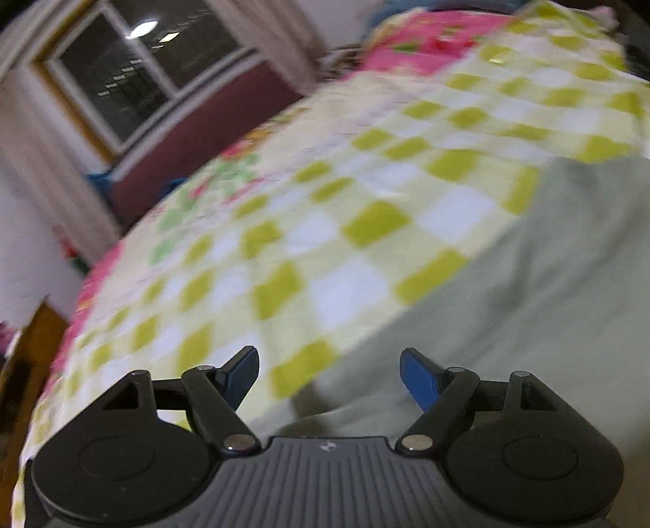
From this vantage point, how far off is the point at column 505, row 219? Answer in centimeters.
19.0 centimetres
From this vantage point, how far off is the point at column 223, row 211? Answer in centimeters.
50.5 centimetres
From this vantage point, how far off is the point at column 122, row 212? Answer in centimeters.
185.6 centimetres
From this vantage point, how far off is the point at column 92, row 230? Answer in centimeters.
175.5 centimetres
